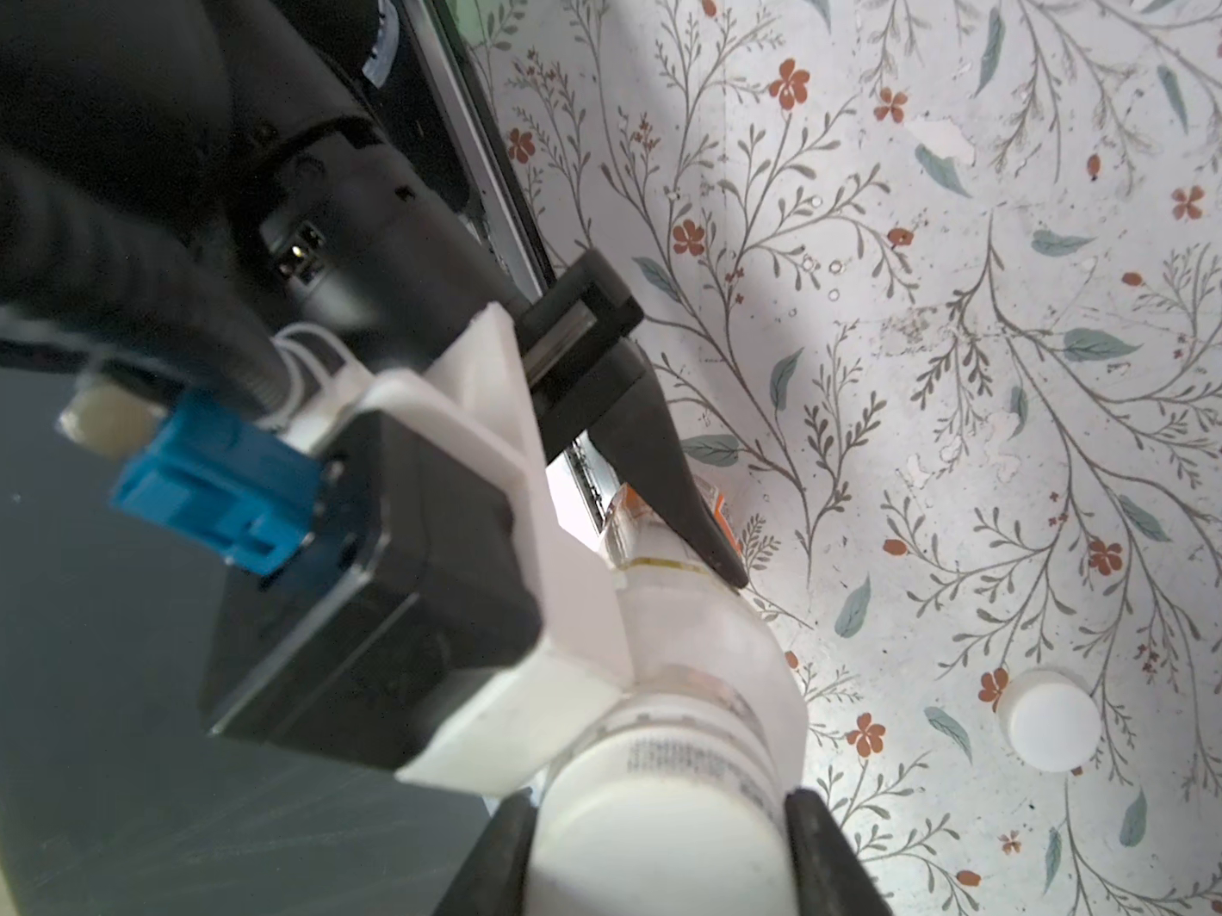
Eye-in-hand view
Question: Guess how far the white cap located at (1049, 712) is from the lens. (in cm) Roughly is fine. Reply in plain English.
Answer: Estimated at 26 centimetres.

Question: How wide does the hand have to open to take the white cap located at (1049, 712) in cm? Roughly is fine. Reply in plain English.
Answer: 4 centimetres wide.

